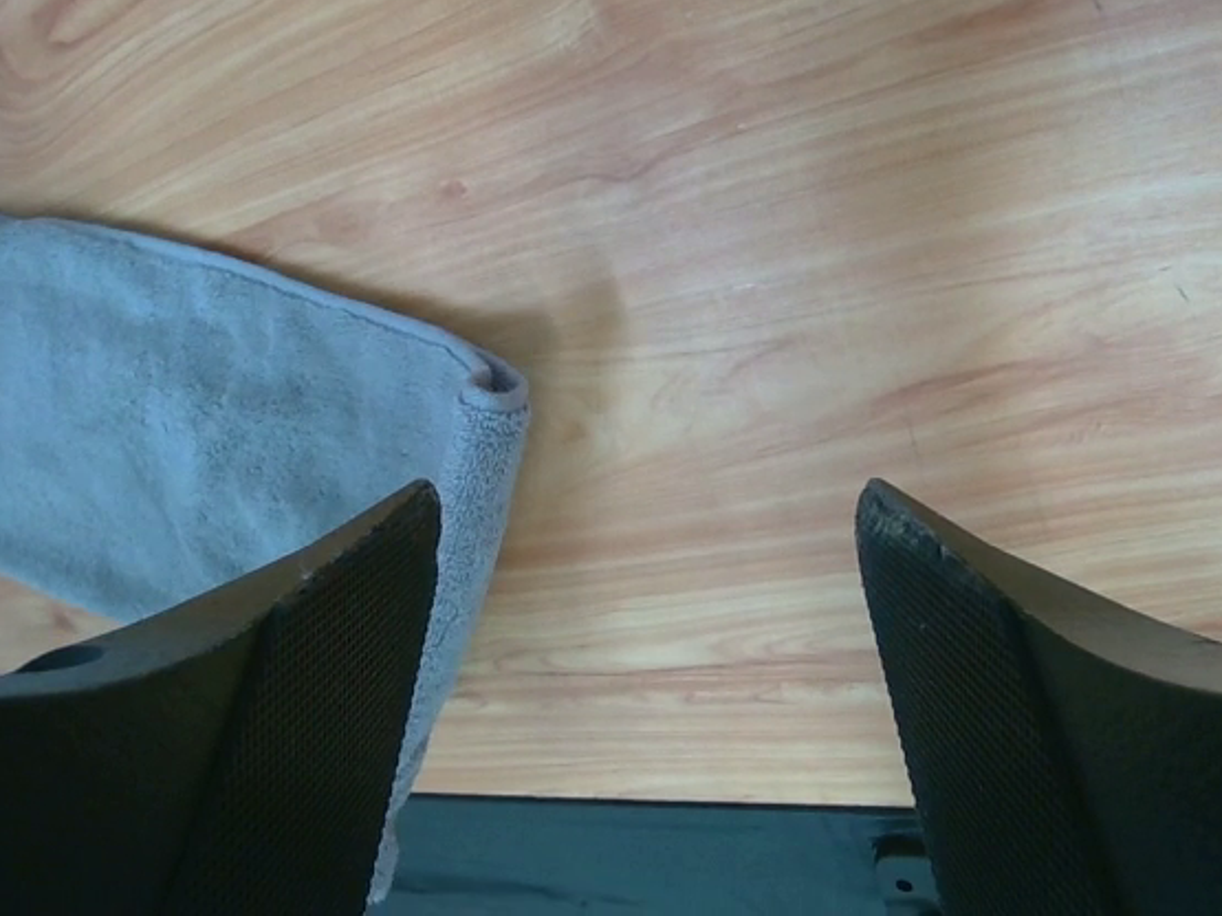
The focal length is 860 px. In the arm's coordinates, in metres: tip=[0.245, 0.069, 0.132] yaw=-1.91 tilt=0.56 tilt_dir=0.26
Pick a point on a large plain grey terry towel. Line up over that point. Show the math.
Large plain grey terry towel: pixel (183, 410)
Going straight down, the gripper lands at: (788, 300)
Gap right in the image ≈ -0.231 m
Gap up in the image ≈ -0.063 m
Image right, in the arm's axes = (cos(yaw), sin(yaw)) = (cos(-1.91), sin(-1.91)) = (-0.333, -0.943)
Image up, in the arm's axes = (-sin(yaw), cos(yaw)) = (0.943, -0.333)
Move = gap right × image right + gap up × image up = -0.231 × (-0.333, -0.943) + (-0.063) × (0.943, -0.333) = (0.018, 0.239) m
Goal = tip + move = (0.245, 0.069) + (0.018, 0.239) = (0.263, 0.308) m
Length of the move = √(0.018² + 0.239²) = 0.240 m
Lined up to begin with (within 0.02 m)? 0.240 ≥ 0.02, so no
